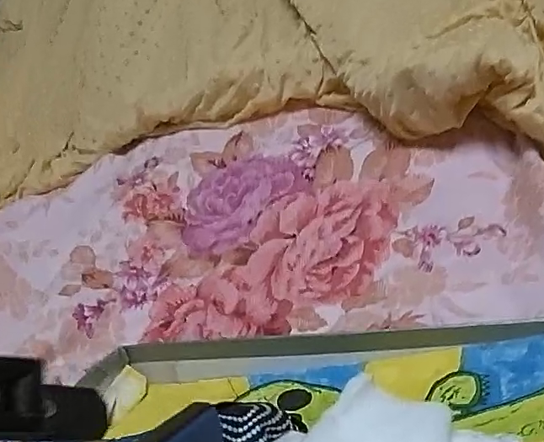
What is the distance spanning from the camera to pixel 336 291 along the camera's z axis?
52.1 centimetres

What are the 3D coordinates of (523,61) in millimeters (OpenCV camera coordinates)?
(224, -150, 525)

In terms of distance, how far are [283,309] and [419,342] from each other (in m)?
0.158

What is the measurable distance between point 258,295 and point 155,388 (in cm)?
13.0

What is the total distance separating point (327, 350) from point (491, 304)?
13.1 centimetres

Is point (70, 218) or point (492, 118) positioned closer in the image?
point (492, 118)

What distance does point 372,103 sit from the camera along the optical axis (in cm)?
61.0

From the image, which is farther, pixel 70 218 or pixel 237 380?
pixel 70 218

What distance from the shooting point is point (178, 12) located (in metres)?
0.815

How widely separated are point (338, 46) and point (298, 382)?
40.4 centimetres

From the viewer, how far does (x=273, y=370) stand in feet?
1.417

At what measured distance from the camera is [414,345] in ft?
1.290

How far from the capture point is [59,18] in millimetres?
996

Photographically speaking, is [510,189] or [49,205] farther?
[49,205]

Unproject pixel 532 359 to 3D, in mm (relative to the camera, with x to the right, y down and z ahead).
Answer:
(156, 84, 348)

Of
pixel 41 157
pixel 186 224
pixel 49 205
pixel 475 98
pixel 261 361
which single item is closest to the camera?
pixel 261 361

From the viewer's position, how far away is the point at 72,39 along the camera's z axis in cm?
94.3

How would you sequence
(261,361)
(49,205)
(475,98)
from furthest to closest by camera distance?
(49,205), (475,98), (261,361)

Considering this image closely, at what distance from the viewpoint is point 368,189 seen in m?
0.588

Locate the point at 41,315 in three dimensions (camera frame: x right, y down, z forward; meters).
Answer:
(-0.218, 0.083, 0.552)

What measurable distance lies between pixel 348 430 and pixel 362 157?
1.356 ft

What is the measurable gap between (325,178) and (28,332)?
321 mm

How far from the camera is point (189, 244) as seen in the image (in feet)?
2.004
